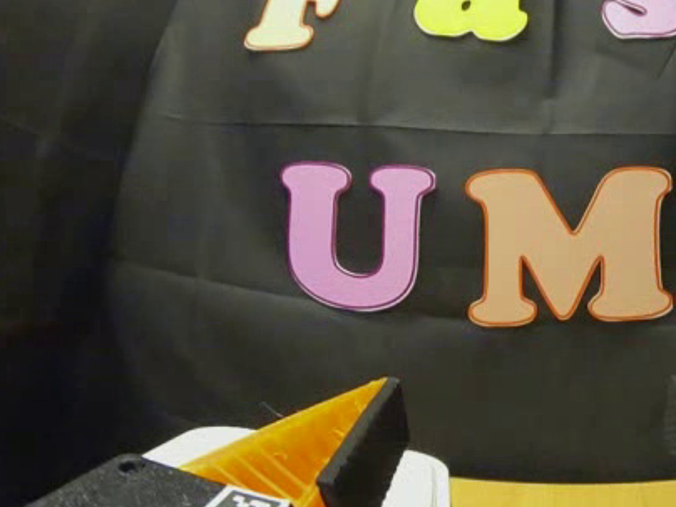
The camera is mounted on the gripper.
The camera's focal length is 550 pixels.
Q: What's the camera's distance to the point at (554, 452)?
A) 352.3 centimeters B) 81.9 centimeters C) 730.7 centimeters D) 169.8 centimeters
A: B
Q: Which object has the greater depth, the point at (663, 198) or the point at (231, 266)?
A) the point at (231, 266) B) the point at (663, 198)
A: A
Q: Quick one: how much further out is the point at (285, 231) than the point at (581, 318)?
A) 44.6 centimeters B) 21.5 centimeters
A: B
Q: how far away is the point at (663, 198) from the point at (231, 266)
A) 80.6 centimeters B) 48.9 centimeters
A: A
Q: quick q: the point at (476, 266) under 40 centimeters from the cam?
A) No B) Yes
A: A
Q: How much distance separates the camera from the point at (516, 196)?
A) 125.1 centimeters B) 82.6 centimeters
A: B
